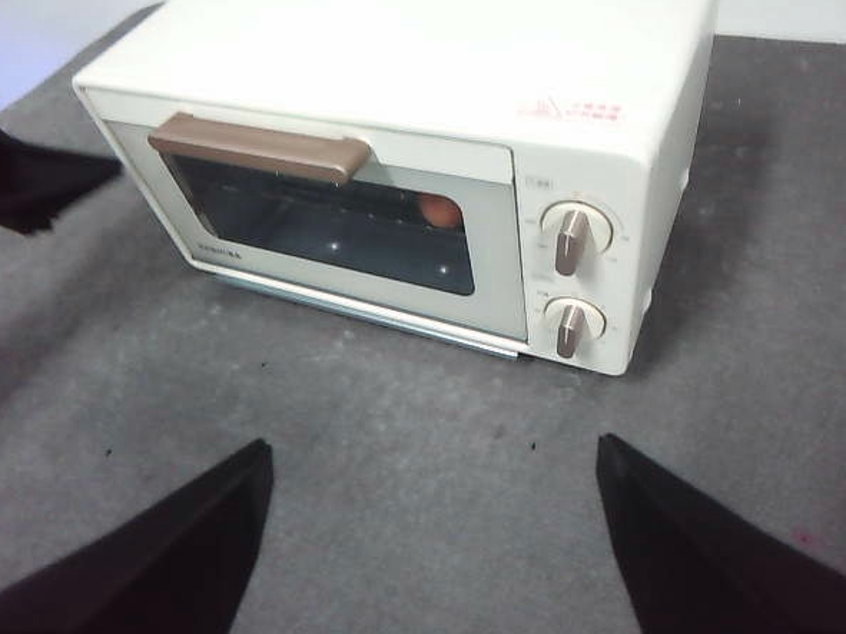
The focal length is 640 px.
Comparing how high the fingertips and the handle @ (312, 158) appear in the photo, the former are lower.
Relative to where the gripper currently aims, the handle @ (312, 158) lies 6.3 cm left and 2.1 cm up.
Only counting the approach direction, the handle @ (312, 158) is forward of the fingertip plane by 23.5 cm.
